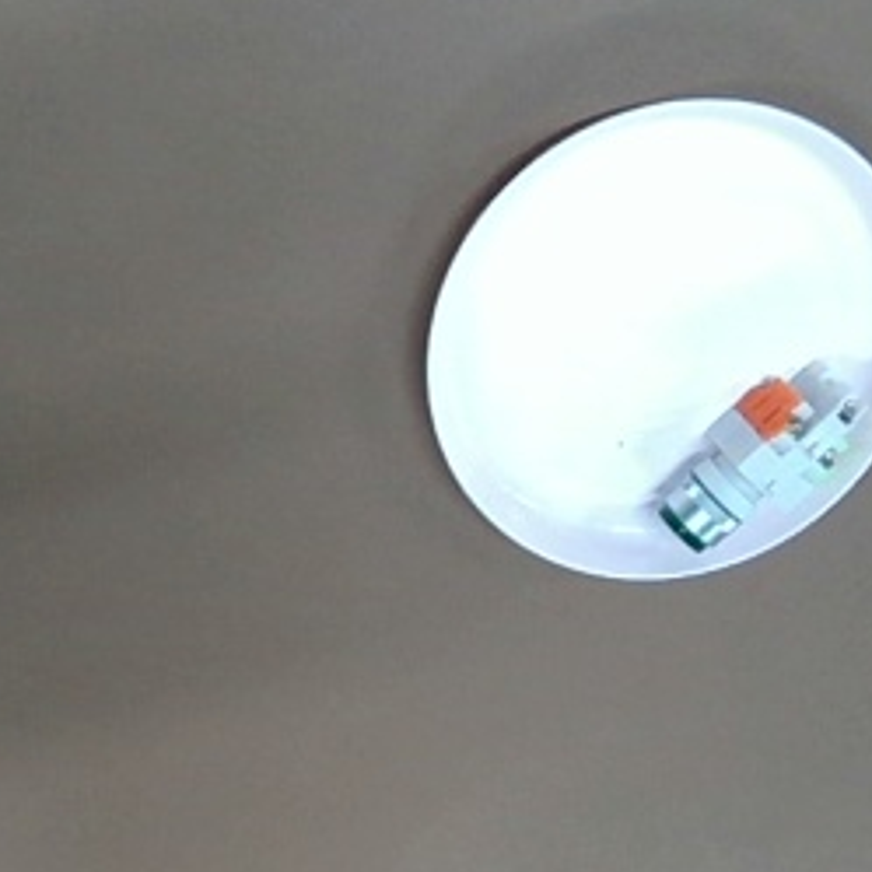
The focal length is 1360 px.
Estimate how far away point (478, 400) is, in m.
0.52
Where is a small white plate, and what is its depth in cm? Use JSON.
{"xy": [695, 246], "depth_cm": 49.7}
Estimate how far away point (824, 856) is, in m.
0.63
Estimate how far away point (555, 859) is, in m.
0.62
